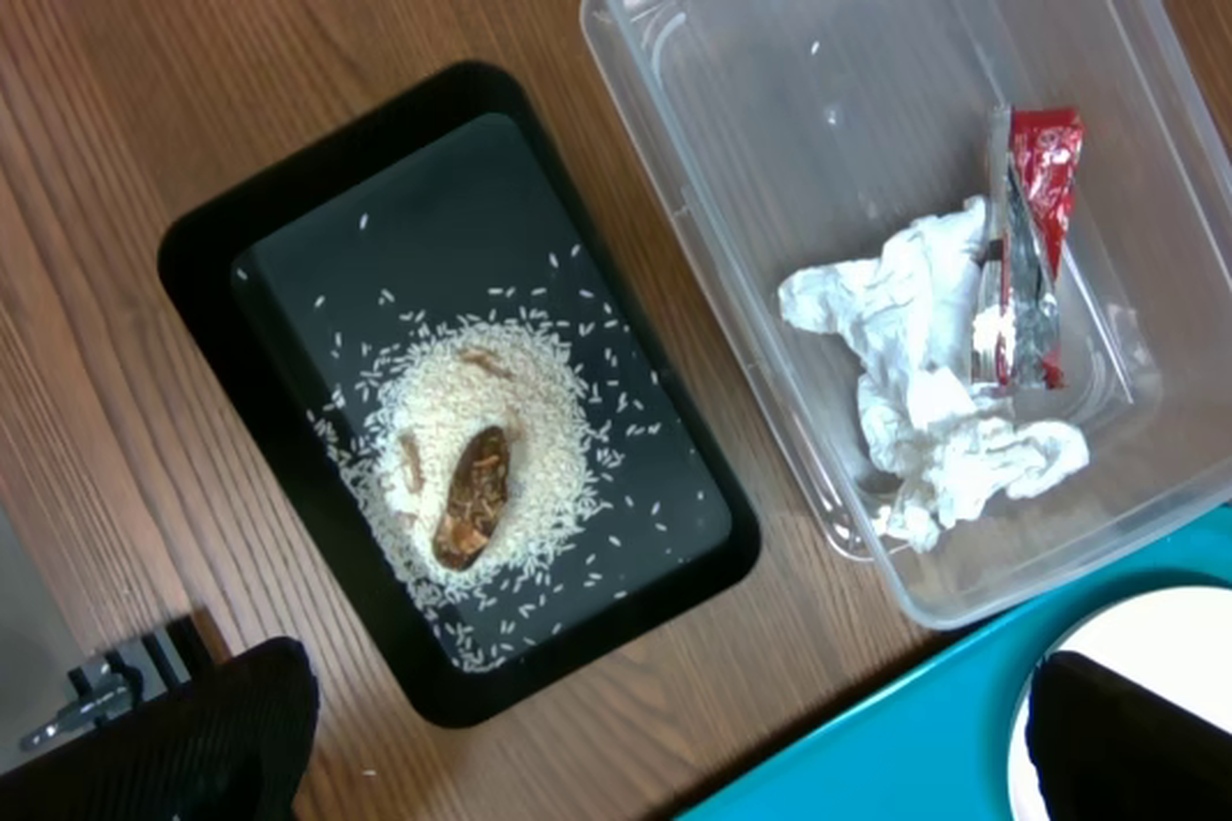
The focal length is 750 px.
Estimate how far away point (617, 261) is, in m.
0.38
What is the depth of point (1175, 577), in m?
0.40
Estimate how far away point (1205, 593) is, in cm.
38.9
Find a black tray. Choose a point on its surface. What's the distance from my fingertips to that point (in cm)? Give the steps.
Where the fingertips would meet: at (668, 682), depth ≈ 9.5 cm
Black tray: at (439, 169), depth ≈ 36.8 cm
Forward = object depth − fingertip depth = 36.8 − 9.5 = 27.3 cm
Right of the fingertips ≈ -11.6 cm
Down from the fingertips ≈ -15.6 cm
Total distance = √(forward² + right² + down²) = √(27.3² + (-11.6)² + (-15.6)²) = 33.5 cm
